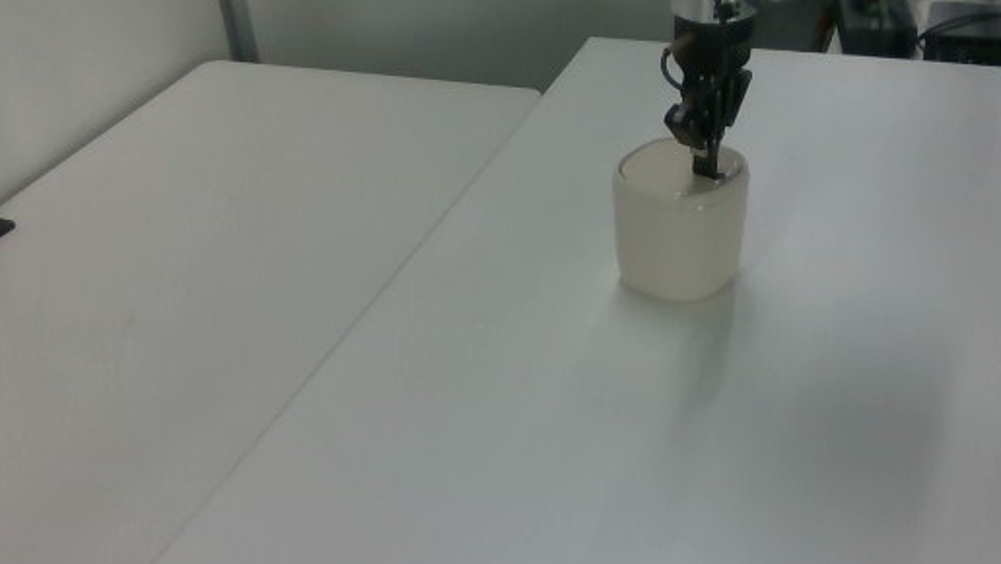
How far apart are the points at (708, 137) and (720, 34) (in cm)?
12.0
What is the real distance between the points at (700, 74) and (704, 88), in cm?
1.9
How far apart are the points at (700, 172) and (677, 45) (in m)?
0.14
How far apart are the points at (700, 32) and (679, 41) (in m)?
0.03
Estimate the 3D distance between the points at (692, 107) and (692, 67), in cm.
4.8
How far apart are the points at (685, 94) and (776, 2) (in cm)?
19.7
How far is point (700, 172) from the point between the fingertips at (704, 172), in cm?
1.6
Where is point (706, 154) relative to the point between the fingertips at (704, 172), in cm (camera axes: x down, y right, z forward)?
-1.4, -0.2, -2.7
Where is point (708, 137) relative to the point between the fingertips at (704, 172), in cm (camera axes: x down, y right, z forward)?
-2.7, -0.4, -4.8
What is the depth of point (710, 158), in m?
1.21
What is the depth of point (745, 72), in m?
1.20
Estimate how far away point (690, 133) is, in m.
1.15
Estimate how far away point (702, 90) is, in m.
1.14
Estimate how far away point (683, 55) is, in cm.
112.3
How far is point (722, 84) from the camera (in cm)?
116.2
